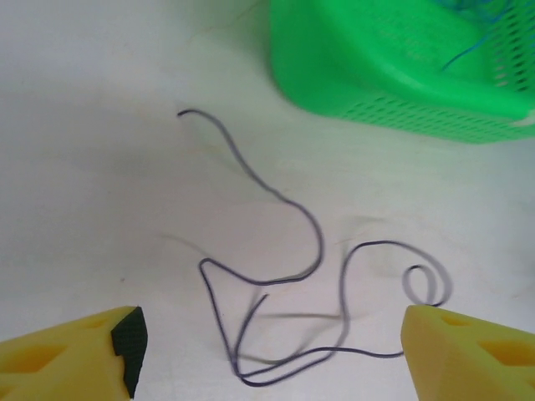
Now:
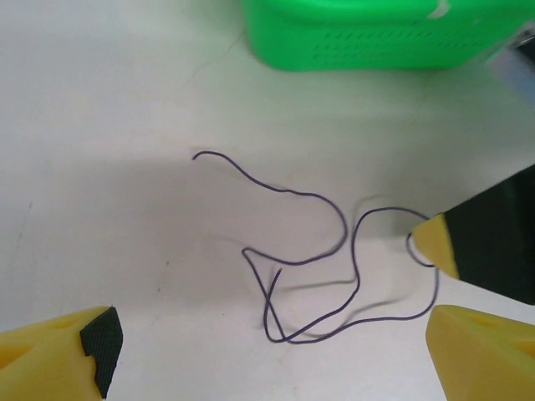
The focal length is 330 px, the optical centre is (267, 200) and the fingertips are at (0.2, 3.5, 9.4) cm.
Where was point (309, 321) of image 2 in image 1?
[284, 358]
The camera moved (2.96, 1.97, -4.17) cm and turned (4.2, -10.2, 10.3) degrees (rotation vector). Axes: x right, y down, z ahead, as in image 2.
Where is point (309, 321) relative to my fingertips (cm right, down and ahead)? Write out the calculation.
Match in image 1: (284, 358)
Lens distortion: small
With the camera's turn undone = (284, 358) rotated by (-4.2, 10.2, -10.3) degrees = (378, 383)
Shift in x = 378 - 309 = 69 px
Pixels from centre = 378 - 267 = 111 px
Depth = (focal length × move right - pixels from centre × move ahead) / shift = (330 × 2.96 - 111 × (-4.17)) / 69 = (976.8 - (-462.87)) / 69 = 1439.67 / 69 = 20.9 cm
Right of the camera = (x - centre x) × depth / focal length = (309 - 267) × 20.9 / 330 = 2.7 cm
Down from the camera = (y - centre y) × depth / focal length = (321 - 200) × 20.9 / 330 = 7.7 cm
Offset = (right, down, depth) - fingertips = (2.7, 7.7, 20.9) - (0.2, 3.5, 9.4) = (2.5, 4.2, 11.5) cm
Between the fingers? no
